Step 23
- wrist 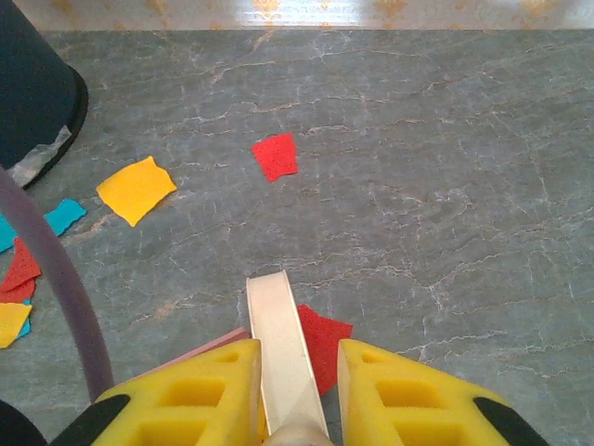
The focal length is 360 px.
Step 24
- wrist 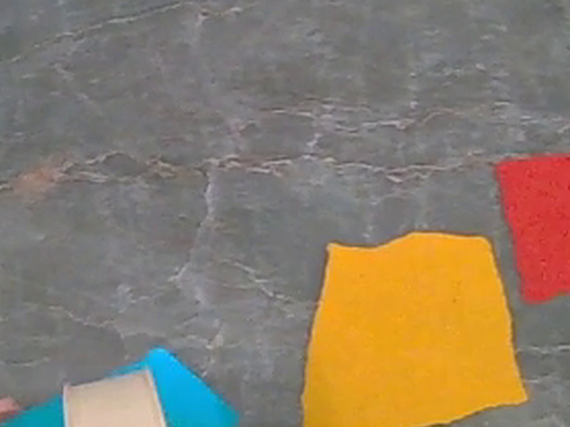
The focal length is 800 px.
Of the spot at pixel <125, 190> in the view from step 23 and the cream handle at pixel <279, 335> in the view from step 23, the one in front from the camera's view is the cream handle at pixel <279, 335> in the view from step 23.
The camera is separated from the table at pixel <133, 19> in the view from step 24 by 292 millimeters.
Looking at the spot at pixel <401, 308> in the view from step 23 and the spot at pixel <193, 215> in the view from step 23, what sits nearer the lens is the spot at pixel <401, 308> in the view from step 23.
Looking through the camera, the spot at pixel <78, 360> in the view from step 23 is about 275 millimeters away.
